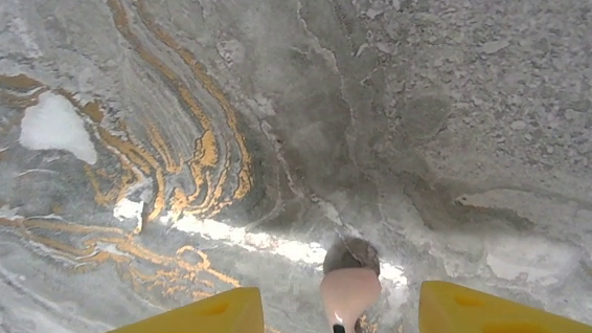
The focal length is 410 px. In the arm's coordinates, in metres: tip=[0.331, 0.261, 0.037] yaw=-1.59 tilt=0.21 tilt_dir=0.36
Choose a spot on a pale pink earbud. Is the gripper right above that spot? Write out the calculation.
Pale pink earbud: at (349, 289)
Going straight down, the gripper lands at: (346, 255)
Error right in the picture ~ 0.001 m
Error up in the picture ~ -0.006 m
Picture right, in the arm's axes = (cos(yaw), sin(yaw)) = (cos(-1.59), sin(-1.59)) = (-0.019, -1.000)
Picture up, in the arm's axes = (-sin(yaw), cos(yaw)) = (1.000, -0.019)
Move = error right * picture right + error up * picture up = 0.001 * (-0.019, -1.000) + (-0.006) * (1.000, -0.019) = (-0.006, -0.001) m
Goal = tip + move = (0.331, 0.261) + (-0.006, -0.001) = (0.325, 0.260) m
Length of the move = sqrt((-0.006)**2 + (-0.001)**2) = 0.006 m
Lined up (within 0.02 m)? 0.006 < 0.02, so yes
